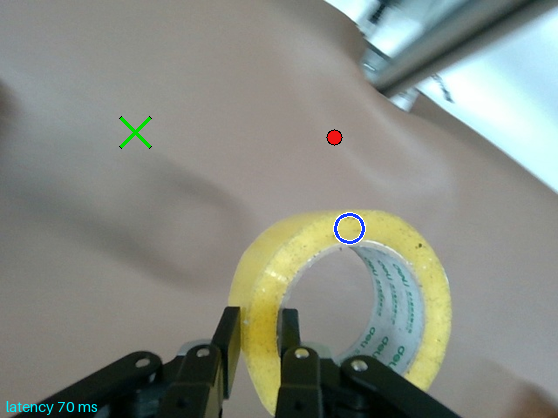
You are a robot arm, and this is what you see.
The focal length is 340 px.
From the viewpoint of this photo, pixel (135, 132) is 35.8 centimeters away.
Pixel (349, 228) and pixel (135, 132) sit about 28.9 centimeters from each other.
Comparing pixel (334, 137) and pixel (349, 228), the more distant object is pixel (334, 137).
